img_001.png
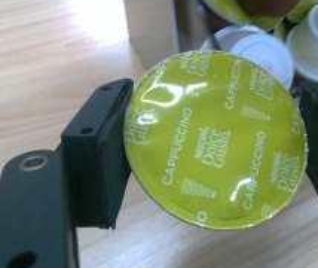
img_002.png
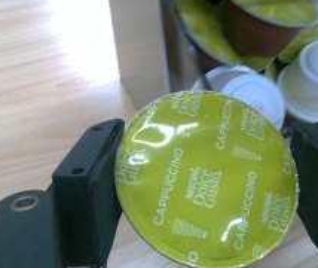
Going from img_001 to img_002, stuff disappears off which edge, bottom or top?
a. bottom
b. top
a. bottom
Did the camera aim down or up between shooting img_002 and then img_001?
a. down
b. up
a. down
